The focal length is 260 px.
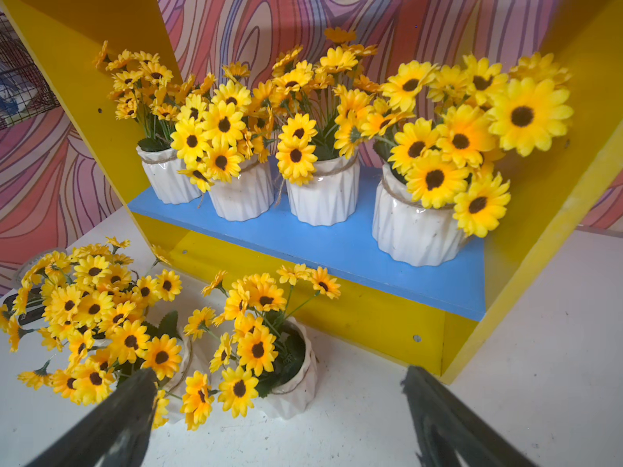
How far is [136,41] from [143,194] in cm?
21.6

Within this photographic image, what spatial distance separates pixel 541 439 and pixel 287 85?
1.425 feet

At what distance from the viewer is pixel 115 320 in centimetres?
25.3

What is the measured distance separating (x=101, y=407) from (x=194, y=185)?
1.184ft

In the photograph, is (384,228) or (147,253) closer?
(384,228)

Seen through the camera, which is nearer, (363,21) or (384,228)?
(384,228)

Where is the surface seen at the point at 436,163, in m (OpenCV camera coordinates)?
(0.085, -0.045, 0.192)

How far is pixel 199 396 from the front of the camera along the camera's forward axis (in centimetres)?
21.3

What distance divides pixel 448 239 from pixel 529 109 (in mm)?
119

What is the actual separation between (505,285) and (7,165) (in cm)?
79.7

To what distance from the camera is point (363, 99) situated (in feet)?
0.791

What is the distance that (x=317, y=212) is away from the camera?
1.061 feet

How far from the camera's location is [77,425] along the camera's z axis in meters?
0.062

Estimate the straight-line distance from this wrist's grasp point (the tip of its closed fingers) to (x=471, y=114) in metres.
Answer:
0.190

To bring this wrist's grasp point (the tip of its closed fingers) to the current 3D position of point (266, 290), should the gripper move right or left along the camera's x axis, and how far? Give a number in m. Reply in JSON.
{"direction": "left", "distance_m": 0.036}

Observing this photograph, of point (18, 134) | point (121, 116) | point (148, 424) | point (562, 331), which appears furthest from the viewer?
point (18, 134)

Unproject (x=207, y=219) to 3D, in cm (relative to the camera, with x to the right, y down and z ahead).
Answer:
(-15.0, -1.8, 36.1)

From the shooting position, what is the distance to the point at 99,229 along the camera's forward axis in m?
0.583

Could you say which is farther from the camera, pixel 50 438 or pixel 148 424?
pixel 50 438

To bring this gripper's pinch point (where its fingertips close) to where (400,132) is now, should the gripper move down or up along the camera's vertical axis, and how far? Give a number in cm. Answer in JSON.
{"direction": "up", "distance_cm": 12.5}

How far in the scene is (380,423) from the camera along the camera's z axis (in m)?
0.316

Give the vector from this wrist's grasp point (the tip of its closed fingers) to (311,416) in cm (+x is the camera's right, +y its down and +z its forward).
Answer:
(0.8, 15.7, 22.6)

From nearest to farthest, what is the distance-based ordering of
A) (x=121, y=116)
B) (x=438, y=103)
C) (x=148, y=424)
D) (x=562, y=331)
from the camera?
(x=148, y=424)
(x=438, y=103)
(x=121, y=116)
(x=562, y=331)

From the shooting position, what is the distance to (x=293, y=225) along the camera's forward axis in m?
0.344

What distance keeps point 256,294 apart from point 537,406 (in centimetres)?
34.7

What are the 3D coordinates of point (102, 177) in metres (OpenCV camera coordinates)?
(-0.535, -0.135, 0.616)

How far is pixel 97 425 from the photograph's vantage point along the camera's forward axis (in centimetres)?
6.2
